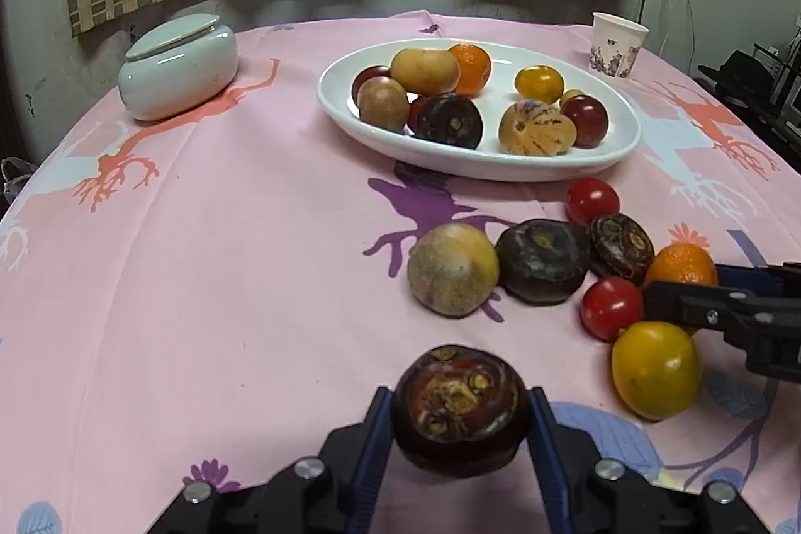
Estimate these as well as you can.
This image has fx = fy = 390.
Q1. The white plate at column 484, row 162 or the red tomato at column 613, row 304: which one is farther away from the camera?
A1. the white plate

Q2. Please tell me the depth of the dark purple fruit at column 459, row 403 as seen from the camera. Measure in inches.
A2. roughly 4.1 in

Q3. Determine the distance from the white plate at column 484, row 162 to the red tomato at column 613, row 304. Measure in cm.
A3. roughly 9.9 cm

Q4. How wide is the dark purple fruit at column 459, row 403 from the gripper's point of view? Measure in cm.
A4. roughly 4.0 cm

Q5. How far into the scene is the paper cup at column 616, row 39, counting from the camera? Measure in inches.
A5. roughly 14.1 in

